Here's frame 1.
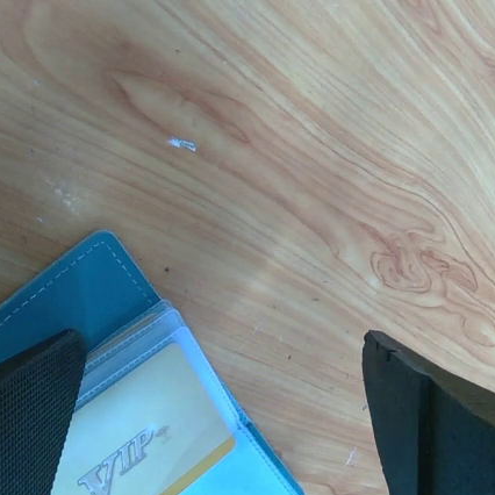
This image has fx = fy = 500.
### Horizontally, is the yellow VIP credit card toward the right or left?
left

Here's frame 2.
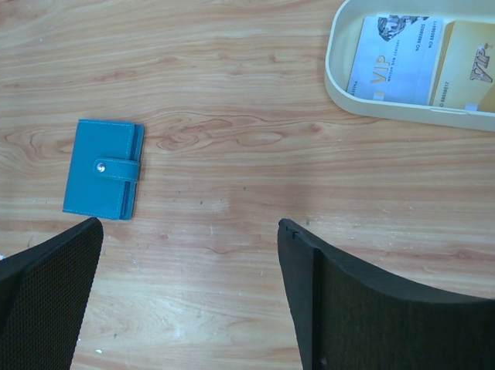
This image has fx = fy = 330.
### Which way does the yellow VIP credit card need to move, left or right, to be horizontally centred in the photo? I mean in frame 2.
left

